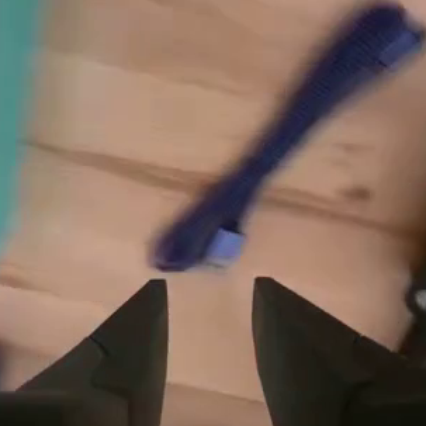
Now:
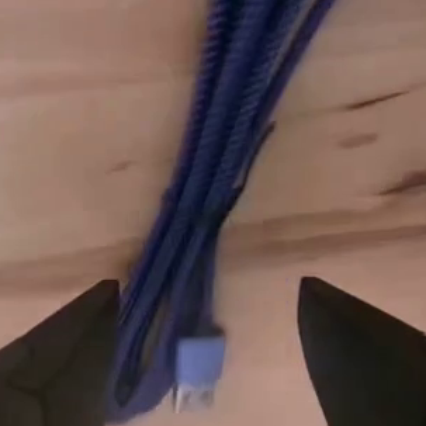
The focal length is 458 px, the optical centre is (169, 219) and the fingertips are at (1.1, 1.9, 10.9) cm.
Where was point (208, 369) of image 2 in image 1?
[232, 249]
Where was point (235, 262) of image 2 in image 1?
[261, 201]
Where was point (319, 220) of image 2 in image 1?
[309, 196]
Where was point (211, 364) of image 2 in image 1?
[234, 248]
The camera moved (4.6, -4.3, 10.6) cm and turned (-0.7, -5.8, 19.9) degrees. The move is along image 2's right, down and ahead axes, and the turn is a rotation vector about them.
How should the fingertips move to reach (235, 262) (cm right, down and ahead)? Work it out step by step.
Same point in image 1: (261, 201)
Lens distortion: small
Without the rotation = (261, 201) rotated by (0.7, 5.8, -19.9) degrees = (297, 156)
Disparity in y = 156 − 262 = -106 px
Pixels from centre = 156 − 219 = -63 px
Depth = (focal length × move down − pixels from centre × move ahead) / disparity = (458 × (-4.3) − (-63) × 10.6) / (-106) = (-1969.4 − (-667.8)) / (-106) = -1301.6 / (-106) = 12.3 cm
Right of the camera = (x − centre x) × depth / focal length = (235 − 169) × 12.3 / 458 = 1.8 cm
Down from the camera = (y − centre y) × depth / focal length = (262 − 219) × 12.3 / 458 = 1.2 cm
From the fingertips = (right, down, depth) − fingertips = (1.8, 1.2, 12.3) − (1.1, 1.9, 10.9) = (0.7, -0.7, 1.4) cm
Between the fingers? no
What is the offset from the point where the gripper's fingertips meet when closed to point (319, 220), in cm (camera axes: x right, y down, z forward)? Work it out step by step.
Same point in image 1: (309, 196)
Lens distortion: small
Without the rotation = (309, 196) rotated by (0.7, 5.8, -19.9) degrees = (343, 133)
Disparity in y = 133 − 220 = -87 px
Pixels from centre = 133 − 219 = -86 px
Depth = (focal length × move down − pixels from centre × move ahead) / disparity = (458 × (-4.3) − (-86) × 10.6) / (-87) = (-1969.4 − (-911.6)) / (-87) = -1057.8 / (-87) = 12.2 cm
Right of the camera = (x − centre x) × depth / focal length = (319 − 169) × 12.2 / 458 = 4.0 cm
Down from the camera = (y − centre y) × depth / focal length = (220 − 219) × 12.2 / 458 = 0.0 cm
From the fingertips = (right, down, depth) − fingertips = (4.0, 0.0, 12.2) − (1.1, 1.9, 10.9) = (2.9, -1.9, 1.3) cm
Between the fingers? no
